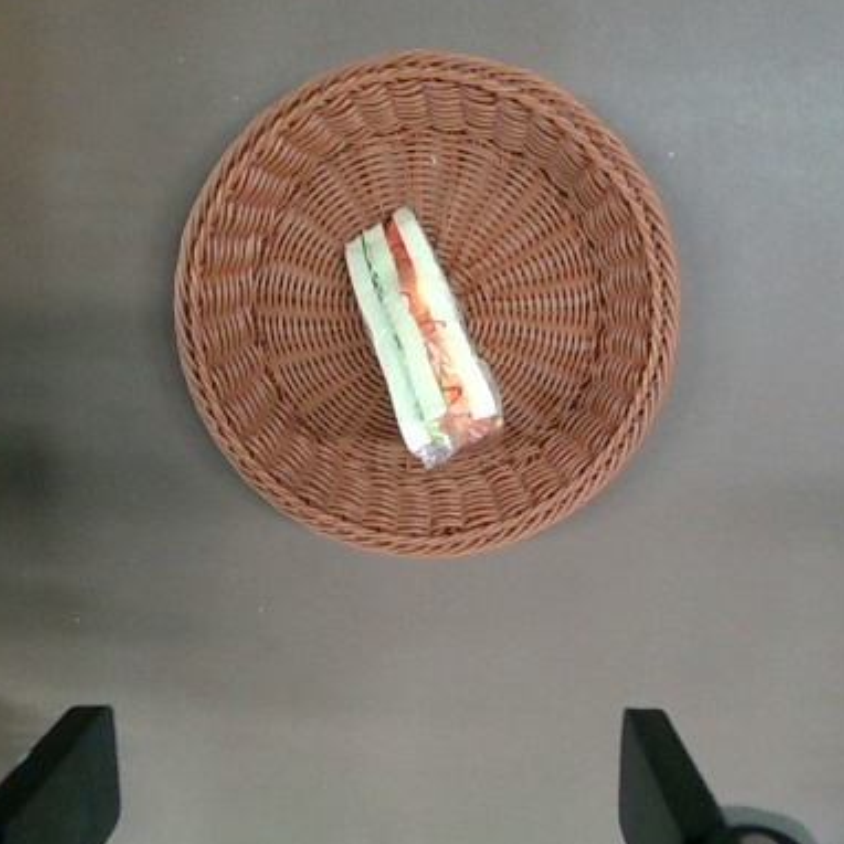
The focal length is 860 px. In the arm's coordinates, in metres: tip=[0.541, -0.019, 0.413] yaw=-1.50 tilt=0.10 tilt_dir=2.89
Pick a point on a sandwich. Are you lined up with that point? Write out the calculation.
Sandwich: at (423, 334)
Where the gripper would land: (428, 407)
Offset right in the image ≈ -0.004 m
Offset up in the image ≈ 0.033 m
Image right, in the arm's axes = (cos(yaw), sin(yaw)) = (cos(-1.50), sin(-1.50)) = (0.071, -0.997)
Image up, in the arm's axes = (-sin(yaw), cos(yaw)) = (0.997, 0.071)
Move = offset right × image right + offset up × image up = -0.004 × (0.071, -0.997) + 0.033 × (0.997, 0.071) = (0.033, 0.006) m
New position = tip + move = (0.541, -0.019) + (0.033, 0.006) = (0.574, -0.013) m
Length of the move = √(0.033² + 0.006²) = 0.034 m
Lined up (within 0.02 m)? 0.034 ≥ 0.02, so no
